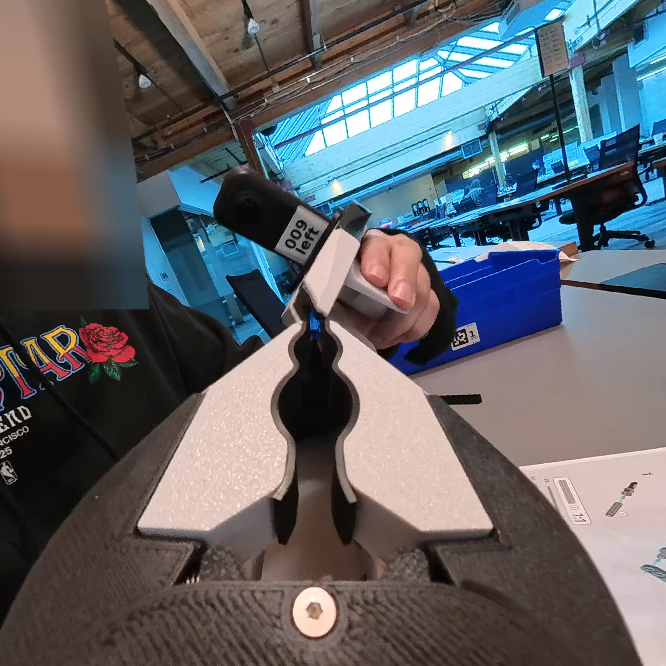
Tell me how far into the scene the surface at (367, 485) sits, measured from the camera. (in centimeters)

7.0 cm.

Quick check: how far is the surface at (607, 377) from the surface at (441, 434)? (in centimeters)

37.6 cm.

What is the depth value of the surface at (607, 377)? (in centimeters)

37.0 cm.

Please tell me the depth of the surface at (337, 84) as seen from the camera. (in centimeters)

504.8 cm.

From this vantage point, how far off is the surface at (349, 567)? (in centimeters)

24.5 cm.

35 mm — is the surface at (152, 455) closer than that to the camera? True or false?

False.

